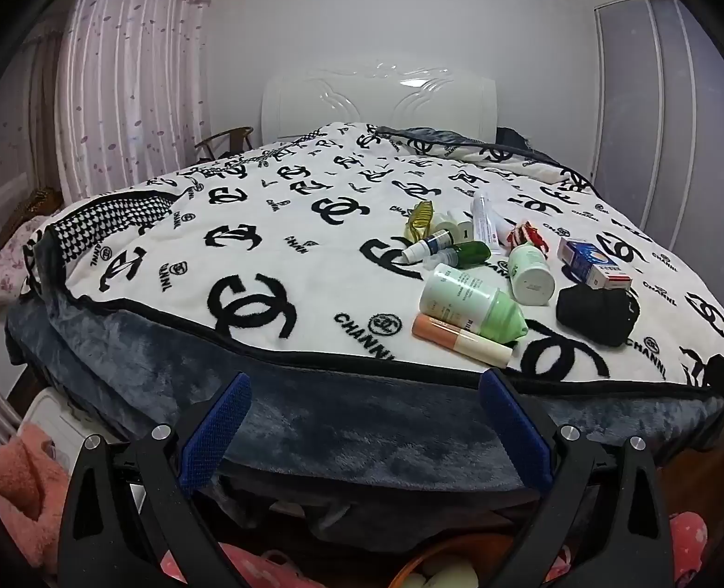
The surface at 572,119 appears at a camera distance of 1565 millimeters.
The estimated depth of the surface at 192,419 from the camera is 71 millimeters.
The surface at 260,105 and the surface at 168,332 are 2348 millimeters apart.
Between the surface at 168,332 and the surface at 308,252, the one that lies farther from the camera is the surface at 308,252.
